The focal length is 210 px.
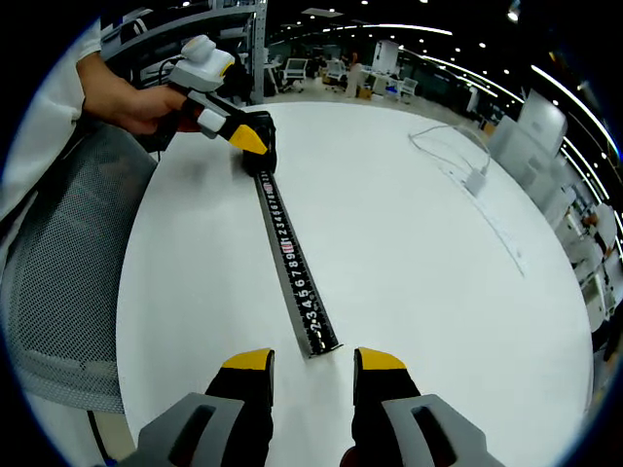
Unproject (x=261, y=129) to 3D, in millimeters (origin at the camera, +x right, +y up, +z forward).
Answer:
(-69, 154, 232)

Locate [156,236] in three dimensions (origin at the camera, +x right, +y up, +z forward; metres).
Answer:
(-0.187, 0.013, 0.192)

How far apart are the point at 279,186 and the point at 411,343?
237 millimetres

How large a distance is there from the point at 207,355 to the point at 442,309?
226 mm

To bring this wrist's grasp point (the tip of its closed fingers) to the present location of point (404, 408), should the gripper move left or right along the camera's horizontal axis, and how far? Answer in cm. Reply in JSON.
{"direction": "right", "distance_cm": 2.6}

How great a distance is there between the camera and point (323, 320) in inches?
6.01

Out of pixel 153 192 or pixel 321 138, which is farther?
pixel 321 138

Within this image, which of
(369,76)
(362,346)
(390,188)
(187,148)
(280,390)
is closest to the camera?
(280,390)

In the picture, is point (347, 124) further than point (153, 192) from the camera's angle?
Yes

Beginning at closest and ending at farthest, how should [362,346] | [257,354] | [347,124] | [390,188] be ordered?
[257,354] < [362,346] < [390,188] < [347,124]

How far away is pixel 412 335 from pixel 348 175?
0.760 ft

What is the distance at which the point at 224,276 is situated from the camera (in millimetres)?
178

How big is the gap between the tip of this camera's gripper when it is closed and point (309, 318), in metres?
0.03

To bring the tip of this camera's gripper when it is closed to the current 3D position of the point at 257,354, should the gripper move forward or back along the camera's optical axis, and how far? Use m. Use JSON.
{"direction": "back", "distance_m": 0.034}

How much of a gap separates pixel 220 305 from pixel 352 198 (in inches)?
7.89

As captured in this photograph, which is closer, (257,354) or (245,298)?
(257,354)

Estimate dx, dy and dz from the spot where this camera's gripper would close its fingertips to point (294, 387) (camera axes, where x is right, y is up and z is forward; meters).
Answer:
(-0.019, -0.045, 0.005)

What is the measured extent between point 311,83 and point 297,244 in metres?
4.81

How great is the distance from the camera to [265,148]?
0.791 ft

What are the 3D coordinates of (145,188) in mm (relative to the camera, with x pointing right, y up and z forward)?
(-312, 110, 276)

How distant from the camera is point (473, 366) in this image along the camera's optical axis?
142mm

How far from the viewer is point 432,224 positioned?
0.25 metres

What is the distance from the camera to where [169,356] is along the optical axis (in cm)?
12.5

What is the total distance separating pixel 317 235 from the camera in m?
0.22

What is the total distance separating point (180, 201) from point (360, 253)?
0.24m

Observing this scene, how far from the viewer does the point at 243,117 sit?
0.24 metres

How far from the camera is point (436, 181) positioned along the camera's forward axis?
0.33 meters
